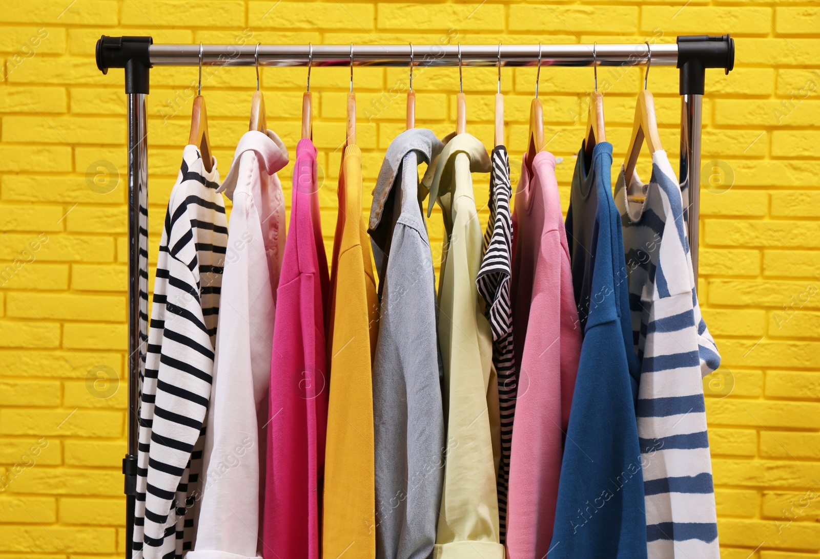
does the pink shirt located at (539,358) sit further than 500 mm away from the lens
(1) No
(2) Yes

2

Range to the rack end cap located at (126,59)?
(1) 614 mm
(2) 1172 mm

2

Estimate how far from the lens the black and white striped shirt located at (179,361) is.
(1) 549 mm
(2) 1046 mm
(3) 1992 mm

2

